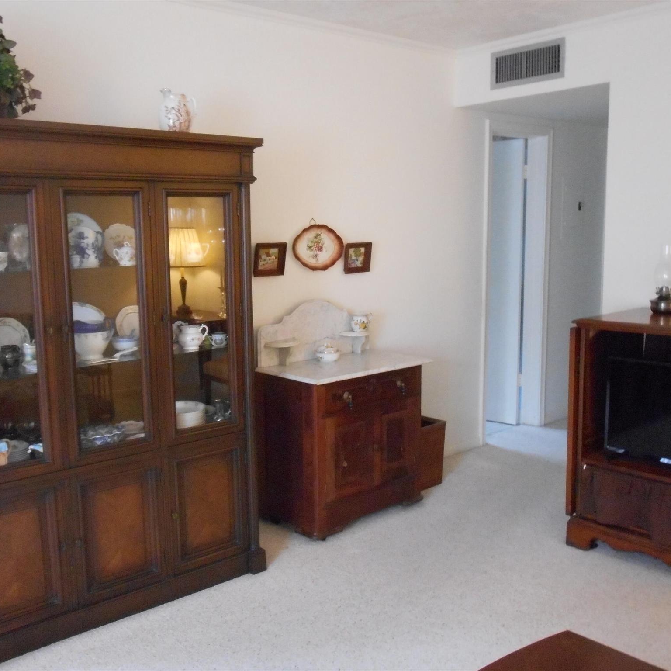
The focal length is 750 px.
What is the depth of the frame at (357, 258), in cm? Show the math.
Edges: (357, 242), (357, 273)
True size ≈ 16.5 cm
Size in the image = 273 - 242 = 31 px
Depth = focal length * true size / size in the image = 750 * 16.5 / 31 = 399.2 cm
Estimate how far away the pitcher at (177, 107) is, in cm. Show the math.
Edges: (169, 89), (169, 131)
True size ≈ 16.6 cm
Size in the image = 131 - 89 = 42 px
Depth = focal length * true size / size in the image = 750 * 16.6 / 42 = 296.4 cm
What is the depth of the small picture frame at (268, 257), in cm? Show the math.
Edges: (270, 242), (270, 276)
True size ≈ 16.3 cm
Size in the image = 276 - 242 = 34 px
Depth = focal length * true size / size in the image = 750 * 16.3 / 34 = 359.6 cm
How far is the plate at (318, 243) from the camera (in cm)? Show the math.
Edges: (334, 230), (301, 264)
True size ≈ 24.2 cm
Size in the image = sqrt((334 - 301)^2 + (264 - 230)^2) = 47 px
Depth = focal length * true size / size in the image = 750 * 24.2 / 47 = 386.2 cm
